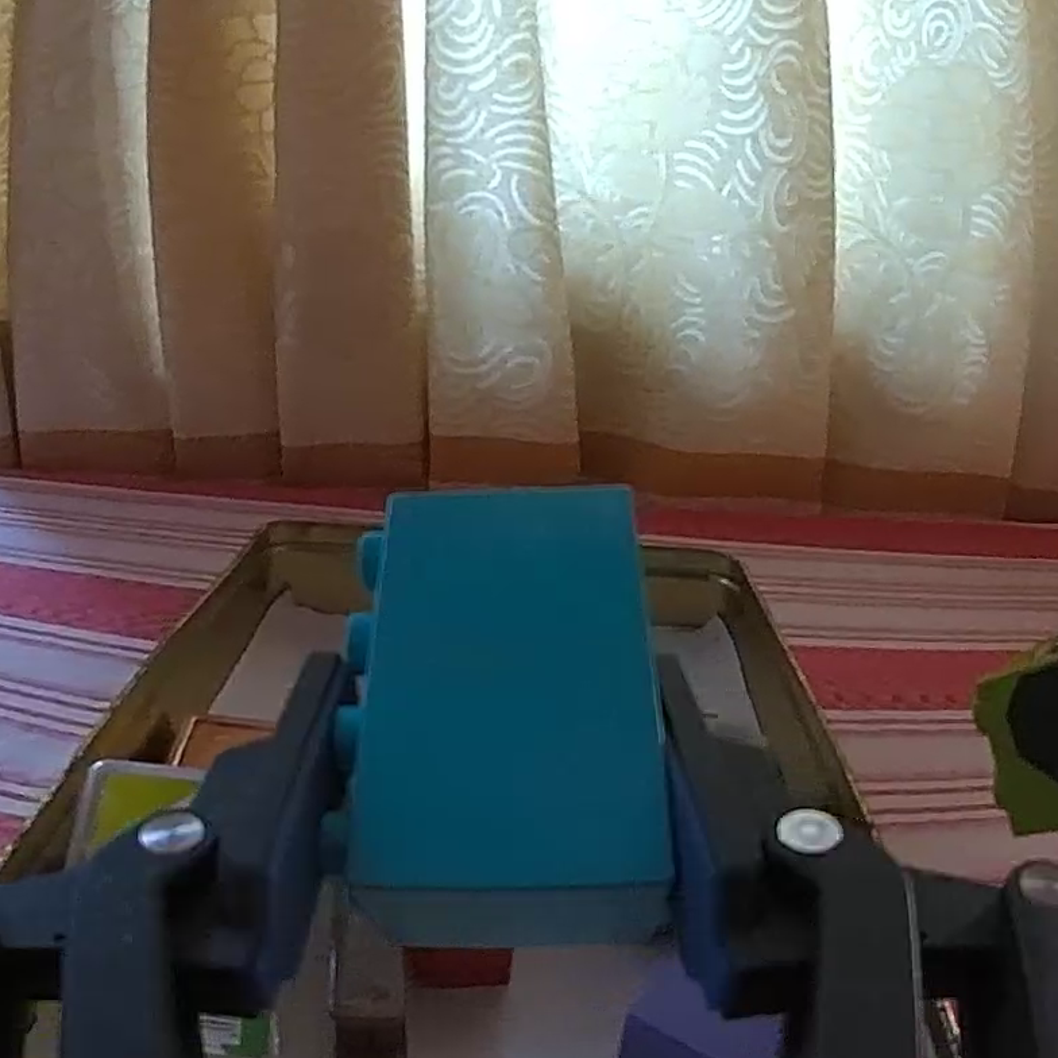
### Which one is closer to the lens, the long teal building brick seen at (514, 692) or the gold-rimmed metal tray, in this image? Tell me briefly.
Pretty sure it's the long teal building brick.

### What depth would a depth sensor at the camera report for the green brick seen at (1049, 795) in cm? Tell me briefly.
I'd say 10.6 centimeters.

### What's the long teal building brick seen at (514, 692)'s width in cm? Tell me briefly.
4.1 centimeters

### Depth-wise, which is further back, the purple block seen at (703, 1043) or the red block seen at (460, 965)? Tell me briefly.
That would be the red block.

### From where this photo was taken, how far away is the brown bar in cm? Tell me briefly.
It's 14.4 centimeters away.

